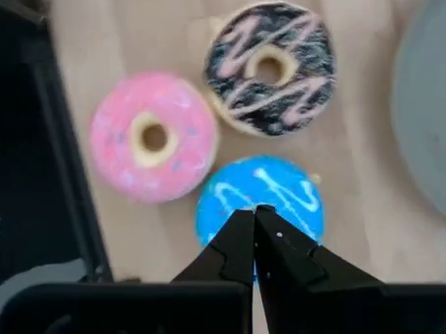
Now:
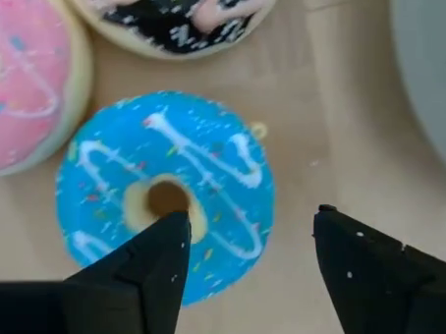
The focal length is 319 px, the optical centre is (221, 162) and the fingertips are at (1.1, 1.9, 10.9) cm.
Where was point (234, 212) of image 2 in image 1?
[302, 225]
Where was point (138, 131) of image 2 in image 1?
[249, 177]
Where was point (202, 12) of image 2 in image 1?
[288, 116]
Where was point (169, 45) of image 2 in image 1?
[268, 132]
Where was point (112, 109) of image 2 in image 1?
[234, 165]
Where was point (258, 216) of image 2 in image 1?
[315, 229]
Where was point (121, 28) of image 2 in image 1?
[243, 124]
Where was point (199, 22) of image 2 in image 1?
[286, 121]
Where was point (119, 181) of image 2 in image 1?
[237, 205]
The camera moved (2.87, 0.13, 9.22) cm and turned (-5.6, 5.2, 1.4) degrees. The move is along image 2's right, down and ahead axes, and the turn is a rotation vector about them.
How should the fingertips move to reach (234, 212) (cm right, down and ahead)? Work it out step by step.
Match in image 1: (302, 225)
Lens distortion: small
With the camera's turn undone = (302, 225) rotated by (5.6, -5.2, -1.4) degrees = (272, 191)
Parallax in x = 272 - 234 = 38 px
Pixels from centre = 272 - 221 = 51 px
Depth = (focal length * move right - pixels from centre * move ahead) / parallax = (319 * 2.87 - 51 * 9.22) / 38 = (915.53 - 470.22) / 38 = 445.31 / 38 = 11.7 cm
Right of the camera = (x - centre x) * depth / focal length = (234 - 221) * 11.7 / 319 = 0.5 cm
Down from the camera = (y - centre y) * depth / focal length = (212 - 162) * 11.7 / 319 = 1.8 cm
From the fingertips = (right, down, depth) - fingertips = (0.5, 1.8, 11.7) - (1.1, 1.9, 10.9) = (-0.6, -0.1, 0.8) cm
Would the fingertips close on that exact spot? maybe
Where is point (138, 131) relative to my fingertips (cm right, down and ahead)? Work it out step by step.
Match in image 1: (249, 177)
Lens distortion: small
With the camera's turn undone = (249, 177) rotated by (5.6, -5.2, -1.4) degrees = (220, 145)
Parallax in x = 220 - 138 = 82 px
Pixels from centre = 220 - 221 = -1 px
Depth = (focal length * move right - pixels from centre * move ahead) / parallax = (319 * 2.87 - (-1) * 9.22) / 82 = (915.53 - (-9.22)) / 82 = 924.75 / 82 = 11.3 cm
Right of the camera = (x - centre x) * depth / focal length = (138 - 221) * 11.3 / 319 = -2.9 cm
Down from the camera = (y - centre y) * depth / focal length = (131 - 162) * 11.3 / 319 = -1.1 cm
From the fingertips = (right, down, depth) - fingertips = (-2.9, -1.1, 11.3) - (1.1, 1.9, 10.9) = (-4.0, -3.0, 0.4) cm
Would the fingertips close on that exact spot? no
